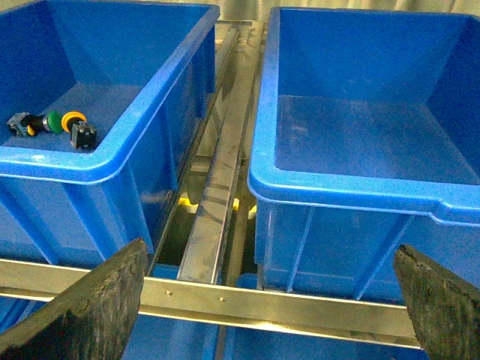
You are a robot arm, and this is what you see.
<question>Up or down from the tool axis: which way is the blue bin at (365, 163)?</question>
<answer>Down.</answer>
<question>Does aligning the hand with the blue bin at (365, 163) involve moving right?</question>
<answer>Yep.</answer>
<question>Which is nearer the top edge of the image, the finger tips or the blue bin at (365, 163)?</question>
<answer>The blue bin at (365, 163).</answer>
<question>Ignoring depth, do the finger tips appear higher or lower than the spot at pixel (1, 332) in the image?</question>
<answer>Higher.</answer>
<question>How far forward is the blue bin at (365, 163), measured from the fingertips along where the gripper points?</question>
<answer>365 millimetres.</answer>
